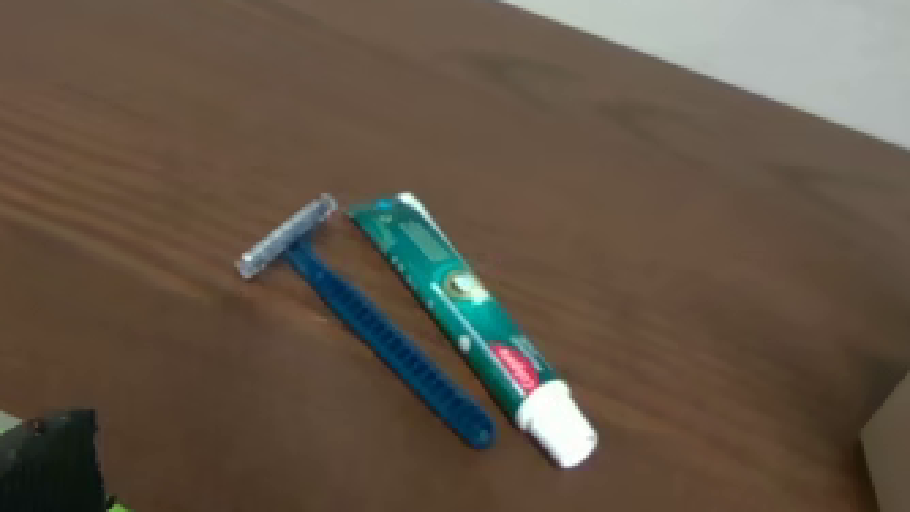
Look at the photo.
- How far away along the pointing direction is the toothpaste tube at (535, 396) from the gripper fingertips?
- 16.4 cm
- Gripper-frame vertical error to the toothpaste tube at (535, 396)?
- down 14.2 cm
